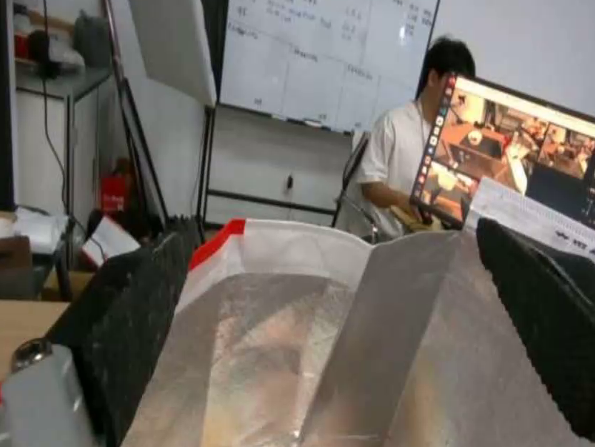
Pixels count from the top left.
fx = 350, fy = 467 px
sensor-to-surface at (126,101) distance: 2.5 m
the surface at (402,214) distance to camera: 1.5 m
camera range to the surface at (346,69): 2.8 m
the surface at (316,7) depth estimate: 2.5 m
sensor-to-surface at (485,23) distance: 3.0 m
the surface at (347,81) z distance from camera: 2.8 m
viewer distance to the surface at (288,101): 2.7 m
